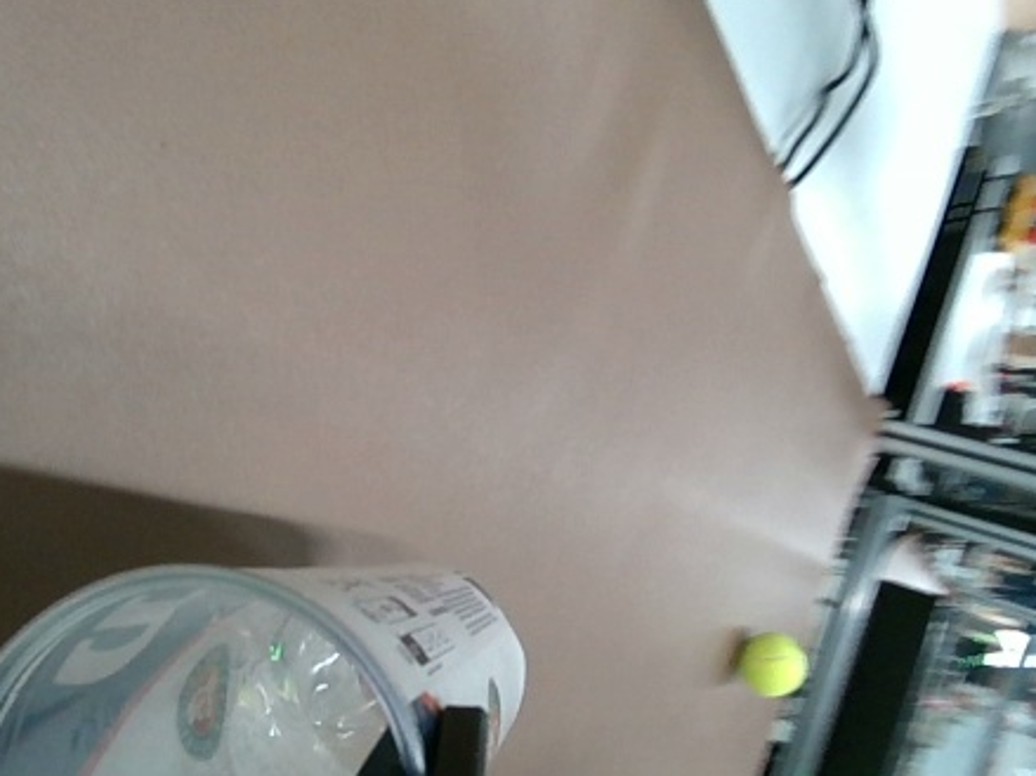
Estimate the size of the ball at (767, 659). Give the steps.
True size ≈ 6.7 cm
Edges: (749, 640), (795, 687)
Apparent size = √((795 − 749)² + (687 − 640)²) = 66 px
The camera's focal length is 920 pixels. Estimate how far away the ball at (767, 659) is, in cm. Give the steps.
Distance = focal length × true size / apparent size = 920 × 6.7 / 66 = 93.4 cm
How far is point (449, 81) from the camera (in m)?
0.333
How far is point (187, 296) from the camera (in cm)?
26.1
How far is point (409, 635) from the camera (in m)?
0.166
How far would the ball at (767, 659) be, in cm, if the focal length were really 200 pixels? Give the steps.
Distance = focal length × true size / apparent size = 200 × 6.7 / 66 = 20.3 cm
